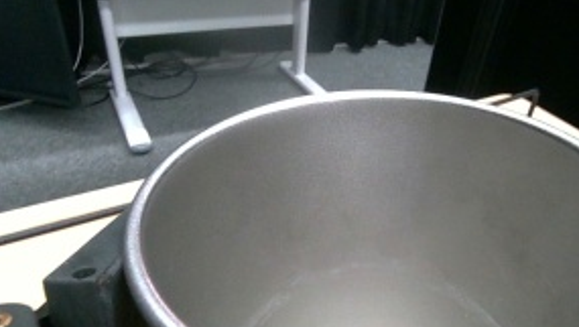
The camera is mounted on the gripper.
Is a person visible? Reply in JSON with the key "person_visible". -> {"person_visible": false}
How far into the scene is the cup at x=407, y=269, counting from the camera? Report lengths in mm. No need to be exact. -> 119 mm
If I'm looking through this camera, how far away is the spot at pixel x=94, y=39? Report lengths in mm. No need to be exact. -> 1899 mm
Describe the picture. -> A large, round grey metal container is seen close up, with a grey carpet, loose cables and the pale legs of a piece of furniture behind it.
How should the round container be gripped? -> Pinch its rim, one finger inside.
